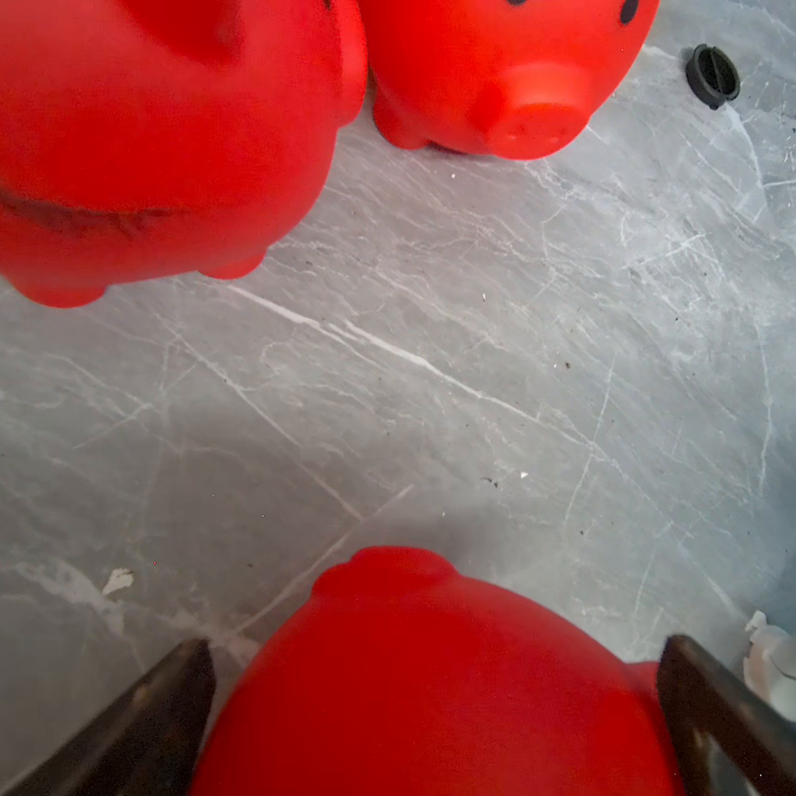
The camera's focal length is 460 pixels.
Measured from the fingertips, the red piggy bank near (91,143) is 4.4 in away.
